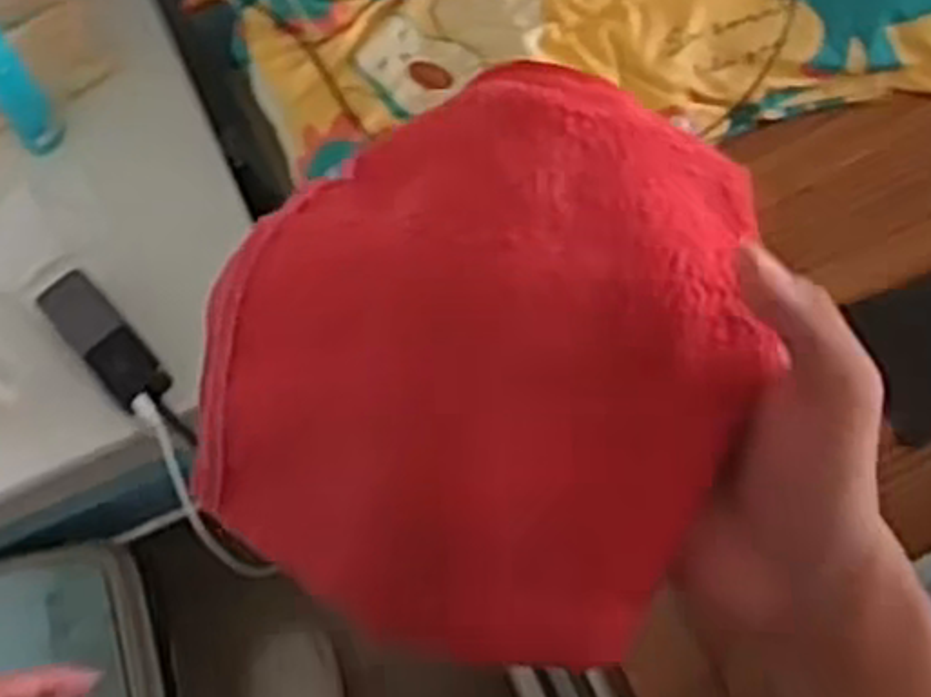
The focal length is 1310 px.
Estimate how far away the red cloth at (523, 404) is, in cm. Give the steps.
Edge pixels: (631, 94), (339, 615)
Physical span ≈ 17.7 cm
Span in pixels = √((631 − 339)² + (615 − 94)²) = 597 px
Depth = focal length × physical span ÷ span in pixels = 1310 × 17.7 ÷ 597 = 38.8 cm
